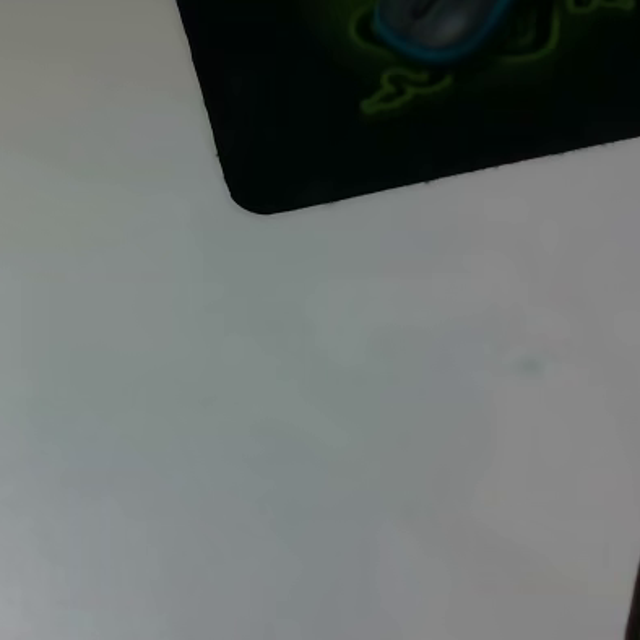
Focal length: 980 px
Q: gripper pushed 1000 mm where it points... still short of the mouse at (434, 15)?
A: Nope.
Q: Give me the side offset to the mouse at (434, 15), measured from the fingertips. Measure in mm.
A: 121 mm right.
